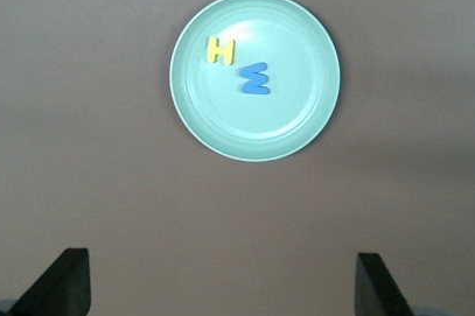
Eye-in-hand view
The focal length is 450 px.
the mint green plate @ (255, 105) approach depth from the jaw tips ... 15.5 inches
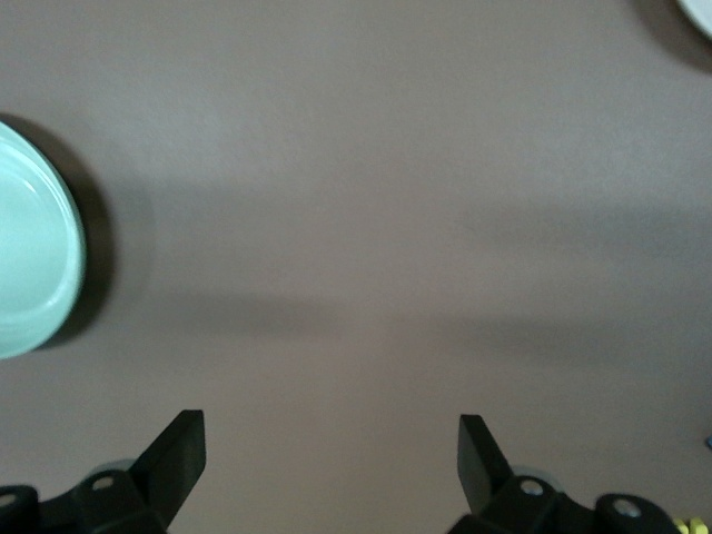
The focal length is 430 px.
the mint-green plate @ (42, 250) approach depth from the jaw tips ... 7.4 inches
